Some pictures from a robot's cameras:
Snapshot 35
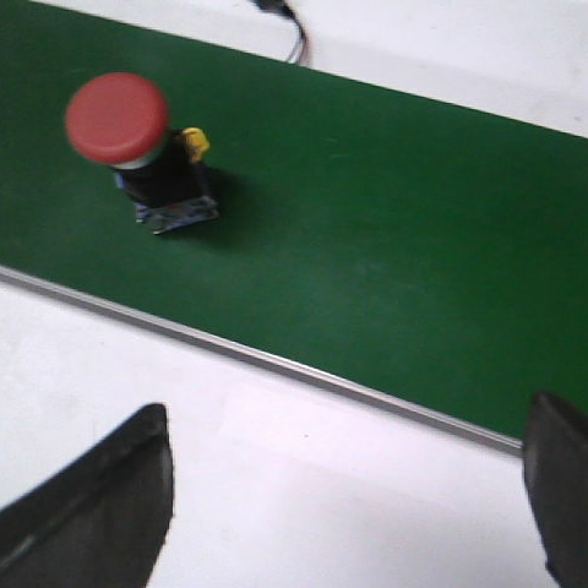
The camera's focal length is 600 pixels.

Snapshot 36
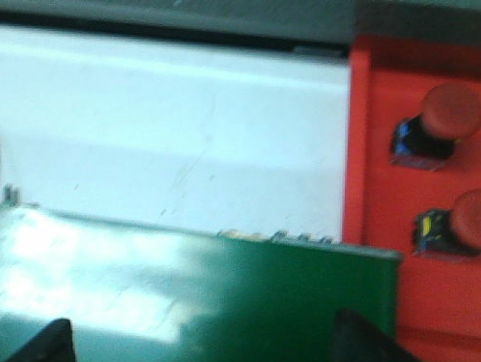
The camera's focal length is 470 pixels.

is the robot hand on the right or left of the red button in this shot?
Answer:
Left.
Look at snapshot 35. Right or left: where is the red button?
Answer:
Left.
